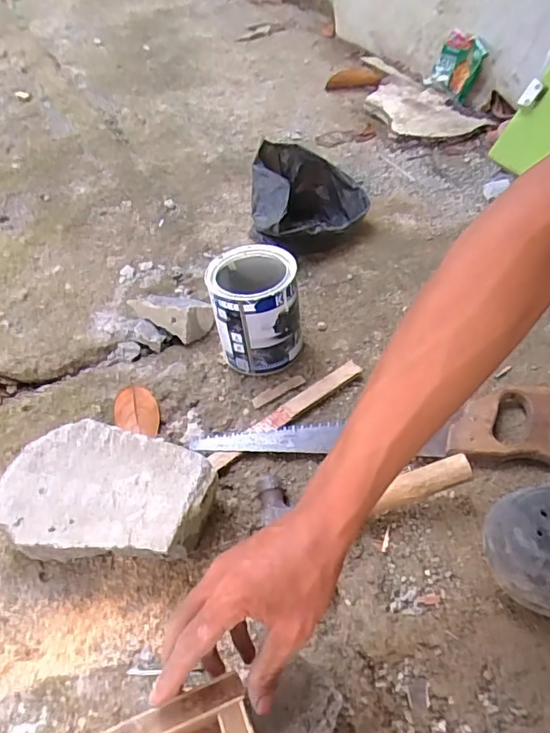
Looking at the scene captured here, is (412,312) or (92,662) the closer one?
(412,312)

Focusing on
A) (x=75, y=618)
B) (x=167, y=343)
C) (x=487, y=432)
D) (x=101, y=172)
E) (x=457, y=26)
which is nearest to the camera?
(x=75, y=618)

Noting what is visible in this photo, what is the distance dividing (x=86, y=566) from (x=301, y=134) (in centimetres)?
95.6

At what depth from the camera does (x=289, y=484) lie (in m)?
0.594

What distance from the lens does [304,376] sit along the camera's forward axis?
2.244ft

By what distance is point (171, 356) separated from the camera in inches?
28.61

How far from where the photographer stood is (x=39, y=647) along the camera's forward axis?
19.38 inches

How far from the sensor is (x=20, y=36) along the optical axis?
1.550 metres

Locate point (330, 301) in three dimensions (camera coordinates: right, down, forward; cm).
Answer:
(8.2, -9.7, 79.2)

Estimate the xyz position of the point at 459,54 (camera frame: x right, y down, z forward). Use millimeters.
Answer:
(417, -705, 1196)

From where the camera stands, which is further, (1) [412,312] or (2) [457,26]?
(2) [457,26]

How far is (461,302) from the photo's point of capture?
32.1cm

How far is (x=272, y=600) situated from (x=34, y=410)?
1.527 ft

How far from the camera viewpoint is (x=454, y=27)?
121.5 cm

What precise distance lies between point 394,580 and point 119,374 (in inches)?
16.94

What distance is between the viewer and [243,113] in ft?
3.944

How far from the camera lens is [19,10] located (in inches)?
65.50

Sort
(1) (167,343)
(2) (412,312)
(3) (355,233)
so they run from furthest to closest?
(3) (355,233) → (1) (167,343) → (2) (412,312)

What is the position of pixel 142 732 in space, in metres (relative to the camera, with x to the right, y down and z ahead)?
(-0.084, 0.233, 0.338)

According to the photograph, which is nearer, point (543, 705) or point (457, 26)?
point (543, 705)

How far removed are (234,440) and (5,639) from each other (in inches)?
11.58

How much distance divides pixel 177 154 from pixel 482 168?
1.953 feet

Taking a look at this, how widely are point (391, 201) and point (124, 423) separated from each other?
627 mm
